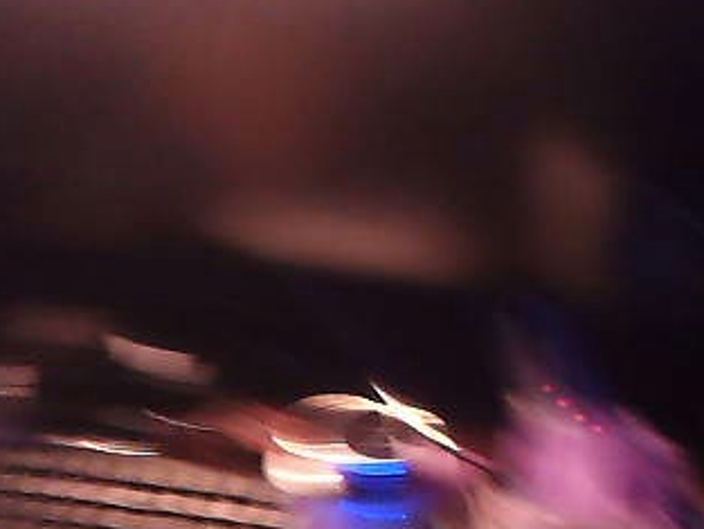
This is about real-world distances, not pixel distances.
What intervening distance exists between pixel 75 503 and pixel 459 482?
10.75 inches

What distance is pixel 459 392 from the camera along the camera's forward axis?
89.4 centimetres

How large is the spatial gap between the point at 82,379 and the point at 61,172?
179 millimetres

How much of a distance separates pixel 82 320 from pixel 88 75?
0.191 m

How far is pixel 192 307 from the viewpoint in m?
0.928

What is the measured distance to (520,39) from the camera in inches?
28.84

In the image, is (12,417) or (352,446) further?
(12,417)

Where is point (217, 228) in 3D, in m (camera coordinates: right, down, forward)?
(-0.110, -0.029, 0.880)

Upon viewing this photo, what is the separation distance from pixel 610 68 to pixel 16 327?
566 millimetres

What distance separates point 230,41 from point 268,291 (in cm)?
21.1

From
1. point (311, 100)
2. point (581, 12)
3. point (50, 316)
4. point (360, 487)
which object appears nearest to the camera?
point (360, 487)

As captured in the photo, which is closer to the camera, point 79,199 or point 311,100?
point 311,100

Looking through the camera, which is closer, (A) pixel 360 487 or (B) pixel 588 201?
(A) pixel 360 487

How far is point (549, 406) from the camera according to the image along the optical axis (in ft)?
2.678

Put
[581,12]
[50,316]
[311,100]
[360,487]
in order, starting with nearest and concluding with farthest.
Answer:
[360,487] → [581,12] → [311,100] → [50,316]

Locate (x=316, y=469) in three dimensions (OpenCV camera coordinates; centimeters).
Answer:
(-1.8, 10.0, 50.0)

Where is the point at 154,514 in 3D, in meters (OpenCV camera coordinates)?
(-0.137, 0.175, 0.735)

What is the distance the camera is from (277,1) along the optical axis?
2.544ft

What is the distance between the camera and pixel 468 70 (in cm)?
75.1

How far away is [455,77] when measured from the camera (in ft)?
2.482

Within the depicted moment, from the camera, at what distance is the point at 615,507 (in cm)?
59.4

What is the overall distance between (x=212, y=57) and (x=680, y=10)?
36.6cm

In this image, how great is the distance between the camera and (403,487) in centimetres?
49.4
